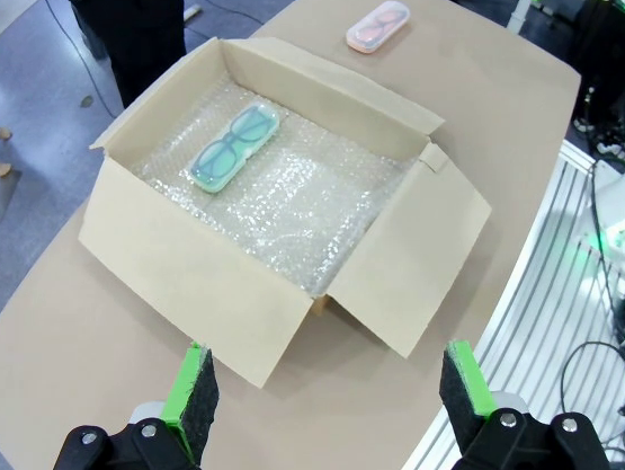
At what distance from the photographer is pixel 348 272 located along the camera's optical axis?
0.43 metres

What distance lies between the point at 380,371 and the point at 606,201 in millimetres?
615

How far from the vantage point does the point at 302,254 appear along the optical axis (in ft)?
1.75

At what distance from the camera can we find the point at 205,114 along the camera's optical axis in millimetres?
624

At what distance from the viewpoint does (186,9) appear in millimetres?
2118

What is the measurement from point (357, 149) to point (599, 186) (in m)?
0.60

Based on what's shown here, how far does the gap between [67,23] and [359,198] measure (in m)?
2.79

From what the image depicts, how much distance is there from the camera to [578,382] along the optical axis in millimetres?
600

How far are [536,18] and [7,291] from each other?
338.0cm

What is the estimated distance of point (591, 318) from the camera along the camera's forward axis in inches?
25.59

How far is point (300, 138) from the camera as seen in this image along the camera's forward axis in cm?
60.9

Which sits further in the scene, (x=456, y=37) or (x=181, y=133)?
(x=456, y=37)

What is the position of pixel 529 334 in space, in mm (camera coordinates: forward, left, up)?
(643, -387, -175)

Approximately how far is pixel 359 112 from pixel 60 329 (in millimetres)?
525

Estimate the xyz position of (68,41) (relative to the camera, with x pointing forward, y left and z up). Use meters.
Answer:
(2.116, 1.586, 1.268)

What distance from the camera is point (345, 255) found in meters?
0.52

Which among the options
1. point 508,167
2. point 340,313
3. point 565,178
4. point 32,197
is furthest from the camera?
point 32,197

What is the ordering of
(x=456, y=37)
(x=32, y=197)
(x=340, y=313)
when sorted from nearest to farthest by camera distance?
(x=340, y=313) → (x=456, y=37) → (x=32, y=197)

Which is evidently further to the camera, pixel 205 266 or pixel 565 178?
pixel 565 178

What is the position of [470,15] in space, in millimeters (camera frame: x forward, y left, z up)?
(762, -345, 483)

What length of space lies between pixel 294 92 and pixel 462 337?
423 millimetres

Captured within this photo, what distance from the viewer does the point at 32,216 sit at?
1.61 m

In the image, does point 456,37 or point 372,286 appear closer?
point 372,286
